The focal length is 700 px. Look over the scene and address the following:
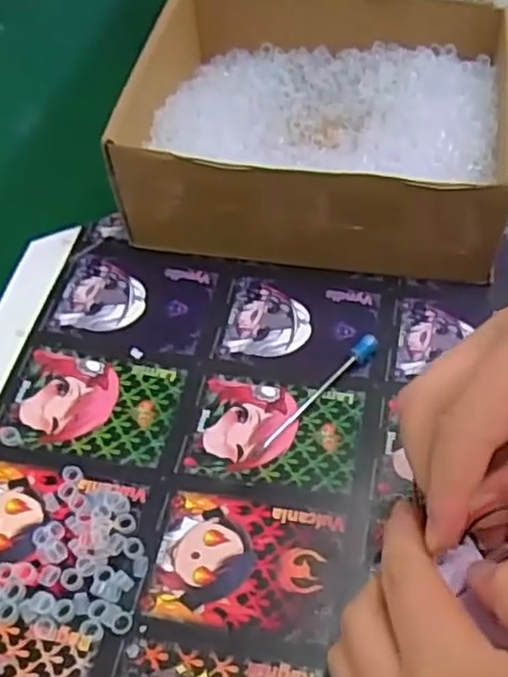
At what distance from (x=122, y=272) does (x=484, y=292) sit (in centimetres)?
20.3

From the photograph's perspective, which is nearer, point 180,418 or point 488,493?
point 488,493

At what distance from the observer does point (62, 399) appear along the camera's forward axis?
357 mm

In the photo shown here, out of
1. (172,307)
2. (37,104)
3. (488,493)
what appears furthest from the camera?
(37,104)

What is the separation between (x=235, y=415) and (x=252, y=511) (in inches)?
2.06

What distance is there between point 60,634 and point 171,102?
0.978ft

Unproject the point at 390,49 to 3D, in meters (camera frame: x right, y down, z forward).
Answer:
(0.087, -0.183, 0.453)

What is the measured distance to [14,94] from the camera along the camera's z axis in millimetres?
583

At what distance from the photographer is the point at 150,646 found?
0.281m

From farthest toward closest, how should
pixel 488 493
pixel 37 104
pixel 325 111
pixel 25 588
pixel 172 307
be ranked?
pixel 37 104, pixel 325 111, pixel 172 307, pixel 25 588, pixel 488 493

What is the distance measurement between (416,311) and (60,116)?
35.2 centimetres

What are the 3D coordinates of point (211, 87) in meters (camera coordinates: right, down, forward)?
(-0.026, -0.158, 0.461)

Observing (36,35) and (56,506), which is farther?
(36,35)

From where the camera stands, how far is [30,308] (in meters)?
0.387

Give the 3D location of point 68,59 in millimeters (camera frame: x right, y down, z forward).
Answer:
(-146, -221, 595)

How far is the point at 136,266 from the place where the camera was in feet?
1.344

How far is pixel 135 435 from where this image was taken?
344 millimetres

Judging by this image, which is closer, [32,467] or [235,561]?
[235,561]

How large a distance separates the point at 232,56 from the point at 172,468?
28.6 cm

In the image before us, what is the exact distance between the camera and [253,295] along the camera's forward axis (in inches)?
15.42

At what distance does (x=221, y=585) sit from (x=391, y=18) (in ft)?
1.153

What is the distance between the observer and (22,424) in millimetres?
349

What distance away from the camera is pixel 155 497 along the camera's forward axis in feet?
1.060
